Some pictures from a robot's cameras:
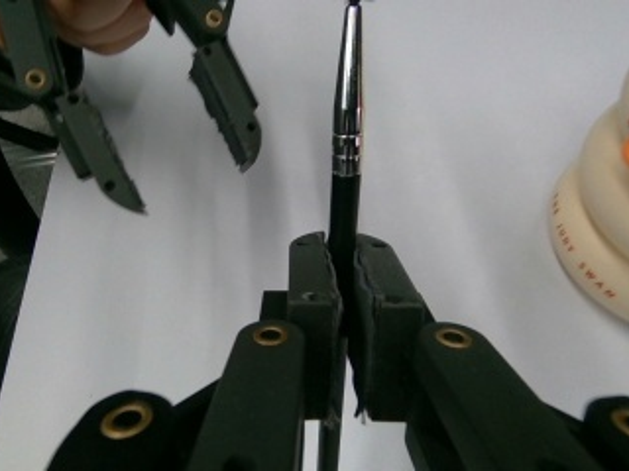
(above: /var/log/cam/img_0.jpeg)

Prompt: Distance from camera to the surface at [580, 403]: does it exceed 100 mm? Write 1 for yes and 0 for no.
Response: 1

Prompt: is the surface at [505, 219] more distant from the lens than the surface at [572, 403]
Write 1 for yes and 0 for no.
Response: 1

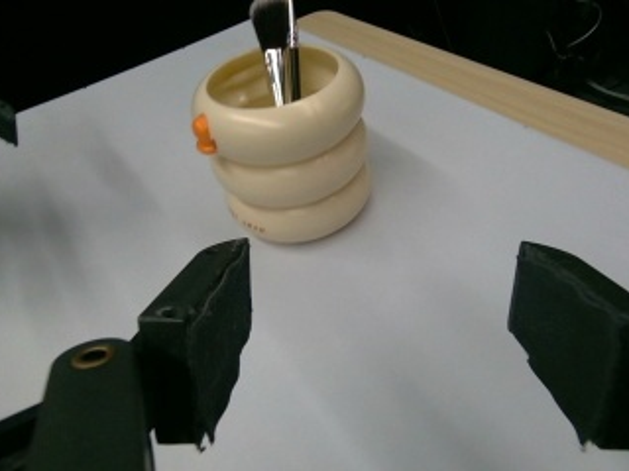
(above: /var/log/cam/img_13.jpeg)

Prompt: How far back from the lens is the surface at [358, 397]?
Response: 213 mm

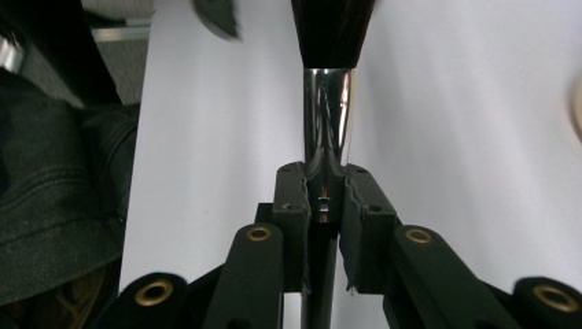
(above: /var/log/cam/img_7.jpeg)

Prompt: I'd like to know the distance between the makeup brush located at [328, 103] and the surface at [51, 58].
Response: 454 mm

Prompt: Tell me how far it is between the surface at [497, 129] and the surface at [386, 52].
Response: 89 mm

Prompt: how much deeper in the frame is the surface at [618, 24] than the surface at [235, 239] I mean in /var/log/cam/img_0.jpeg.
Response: 68 mm

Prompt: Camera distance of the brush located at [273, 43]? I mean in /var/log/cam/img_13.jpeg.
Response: 261 mm

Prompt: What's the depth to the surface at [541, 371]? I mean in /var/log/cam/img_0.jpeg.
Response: 183 mm

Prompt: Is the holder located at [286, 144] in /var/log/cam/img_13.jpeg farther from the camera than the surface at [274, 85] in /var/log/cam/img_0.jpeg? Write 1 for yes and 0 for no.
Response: 0

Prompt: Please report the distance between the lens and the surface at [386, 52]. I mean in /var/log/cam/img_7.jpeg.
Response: 213 mm

